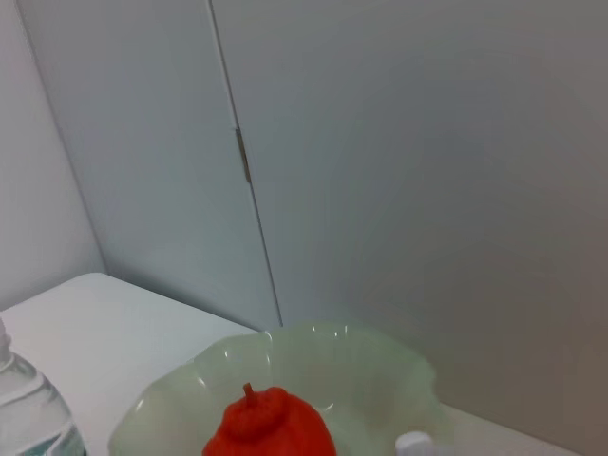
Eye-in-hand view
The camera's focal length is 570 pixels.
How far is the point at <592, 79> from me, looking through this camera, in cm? The depth is 27.3 cm.
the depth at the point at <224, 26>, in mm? I'd say 431 mm.
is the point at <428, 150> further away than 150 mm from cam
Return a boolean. true
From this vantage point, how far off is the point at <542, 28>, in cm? Maybe 27.8 cm.
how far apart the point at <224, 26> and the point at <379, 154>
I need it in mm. Close to 159 mm.
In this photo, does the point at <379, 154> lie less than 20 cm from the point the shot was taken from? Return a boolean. false
